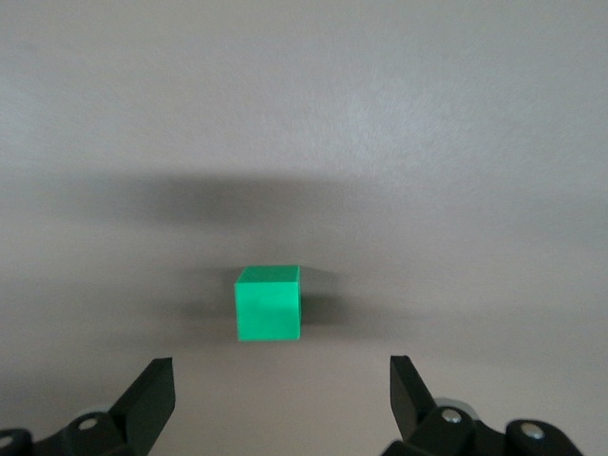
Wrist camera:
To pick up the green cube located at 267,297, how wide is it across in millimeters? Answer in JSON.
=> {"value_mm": 35}
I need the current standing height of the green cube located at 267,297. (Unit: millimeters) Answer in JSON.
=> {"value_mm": 35}
